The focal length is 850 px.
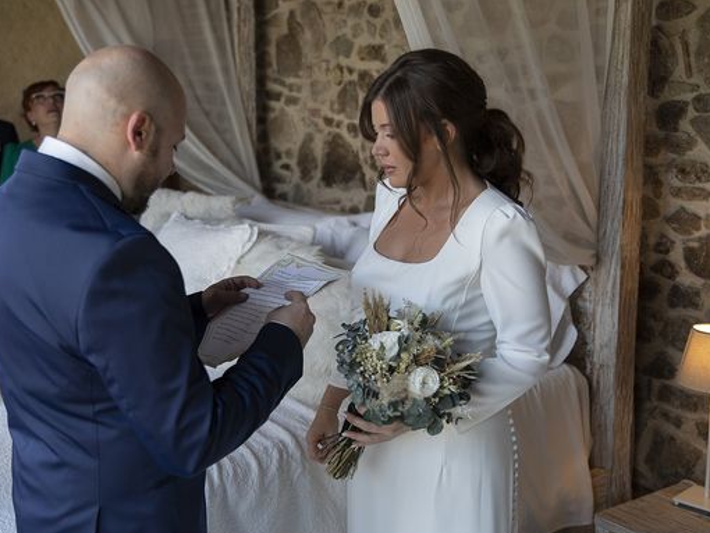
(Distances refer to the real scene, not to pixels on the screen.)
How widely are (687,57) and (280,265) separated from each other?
175 centimetres

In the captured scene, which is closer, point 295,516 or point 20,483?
point 20,483

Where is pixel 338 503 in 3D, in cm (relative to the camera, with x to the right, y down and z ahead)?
(-5, 68, 245)

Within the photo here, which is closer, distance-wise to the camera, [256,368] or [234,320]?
[256,368]

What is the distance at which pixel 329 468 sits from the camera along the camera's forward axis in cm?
189

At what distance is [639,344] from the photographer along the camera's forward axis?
3181mm

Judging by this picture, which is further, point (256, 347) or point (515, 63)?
point (515, 63)

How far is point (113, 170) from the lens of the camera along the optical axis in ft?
4.27

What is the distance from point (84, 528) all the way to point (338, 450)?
0.63 m

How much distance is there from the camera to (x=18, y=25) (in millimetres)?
5622

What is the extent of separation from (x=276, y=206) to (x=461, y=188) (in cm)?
266

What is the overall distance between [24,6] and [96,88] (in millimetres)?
4952

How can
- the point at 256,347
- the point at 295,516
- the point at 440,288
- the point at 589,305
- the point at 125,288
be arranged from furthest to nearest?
1. the point at 589,305
2. the point at 295,516
3. the point at 440,288
4. the point at 256,347
5. the point at 125,288

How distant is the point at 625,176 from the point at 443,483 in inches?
54.6

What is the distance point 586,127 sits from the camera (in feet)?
8.97

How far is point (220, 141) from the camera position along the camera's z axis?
4.57 meters

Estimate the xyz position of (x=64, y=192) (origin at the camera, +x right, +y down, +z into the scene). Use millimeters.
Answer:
(-432, -110, 1256)

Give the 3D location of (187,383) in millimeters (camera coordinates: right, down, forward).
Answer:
(-241, 168, 1220)

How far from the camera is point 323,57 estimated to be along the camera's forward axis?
14.5 feet

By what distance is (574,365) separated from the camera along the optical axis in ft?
10.0

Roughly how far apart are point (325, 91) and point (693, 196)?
2096 mm

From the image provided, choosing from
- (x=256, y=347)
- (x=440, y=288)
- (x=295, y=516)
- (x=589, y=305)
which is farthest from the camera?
(x=589, y=305)

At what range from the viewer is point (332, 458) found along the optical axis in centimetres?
188
